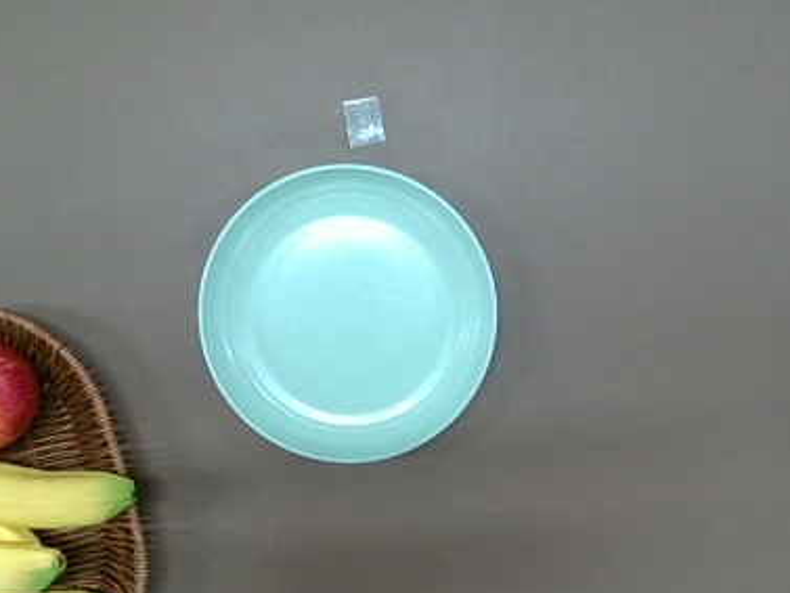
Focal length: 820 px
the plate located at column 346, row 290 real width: 8in
